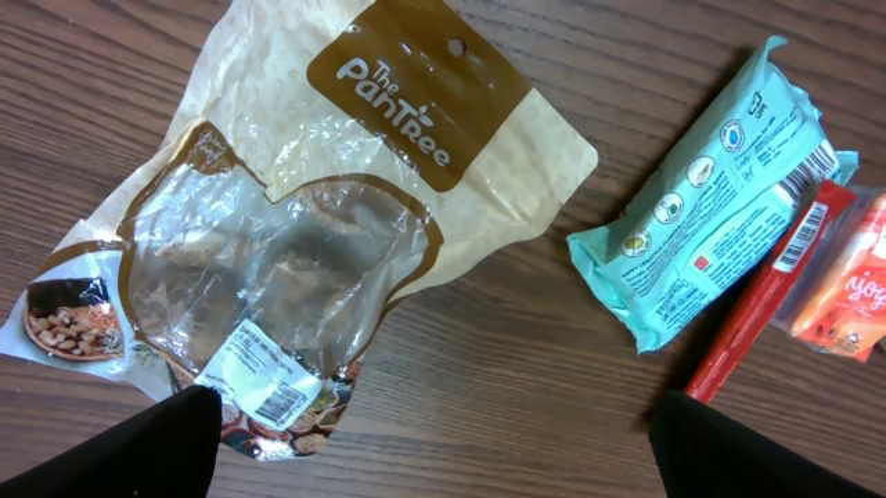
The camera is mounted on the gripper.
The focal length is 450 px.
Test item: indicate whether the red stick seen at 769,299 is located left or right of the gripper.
right
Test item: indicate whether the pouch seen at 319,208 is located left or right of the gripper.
left
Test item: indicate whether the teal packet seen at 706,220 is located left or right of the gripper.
right
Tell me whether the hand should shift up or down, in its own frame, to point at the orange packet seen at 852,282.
down
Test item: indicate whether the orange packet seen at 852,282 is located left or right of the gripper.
right
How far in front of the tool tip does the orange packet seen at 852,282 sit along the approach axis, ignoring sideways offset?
0.108 m
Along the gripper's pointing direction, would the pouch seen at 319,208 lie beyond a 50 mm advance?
yes
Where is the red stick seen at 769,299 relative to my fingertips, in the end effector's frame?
right by 0.154 m, down by 0.038 m, forward by 0.109 m
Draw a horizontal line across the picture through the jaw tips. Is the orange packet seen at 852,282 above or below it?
above
